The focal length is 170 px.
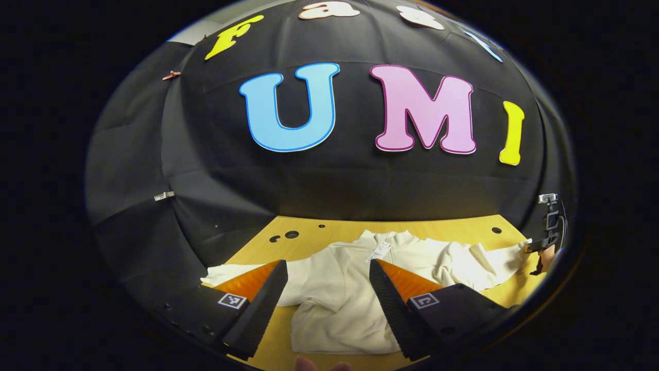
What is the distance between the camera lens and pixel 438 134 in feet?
1.28

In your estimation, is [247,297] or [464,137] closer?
[247,297]

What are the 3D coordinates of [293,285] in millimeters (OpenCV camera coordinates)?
(-84, 267, 329)

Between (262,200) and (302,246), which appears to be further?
(262,200)

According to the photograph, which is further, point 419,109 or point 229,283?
point 419,109

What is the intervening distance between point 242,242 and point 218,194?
30.3cm

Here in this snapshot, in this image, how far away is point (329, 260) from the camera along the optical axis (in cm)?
43.7

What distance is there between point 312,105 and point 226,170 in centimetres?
47.7

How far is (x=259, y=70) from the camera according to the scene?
386mm

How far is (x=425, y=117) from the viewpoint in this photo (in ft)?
1.23

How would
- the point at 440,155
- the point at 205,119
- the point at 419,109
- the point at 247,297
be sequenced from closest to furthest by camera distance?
the point at 247,297
the point at 419,109
the point at 440,155
the point at 205,119

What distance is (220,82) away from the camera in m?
0.41

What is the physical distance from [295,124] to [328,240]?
1.506 feet

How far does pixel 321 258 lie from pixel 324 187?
27.5 centimetres

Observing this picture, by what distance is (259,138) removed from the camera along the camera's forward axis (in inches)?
19.92

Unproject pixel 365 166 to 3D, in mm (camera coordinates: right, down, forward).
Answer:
(116, -79, 508)

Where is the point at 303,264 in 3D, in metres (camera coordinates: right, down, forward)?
(-0.070, 0.238, 0.412)

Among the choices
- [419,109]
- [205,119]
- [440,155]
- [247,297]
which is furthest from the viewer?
[205,119]

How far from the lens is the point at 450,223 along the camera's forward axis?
546 millimetres

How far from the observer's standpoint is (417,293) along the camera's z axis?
0.07 metres

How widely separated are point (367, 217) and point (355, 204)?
8.2cm

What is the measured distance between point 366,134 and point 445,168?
0.29 m

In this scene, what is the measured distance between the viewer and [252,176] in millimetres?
611
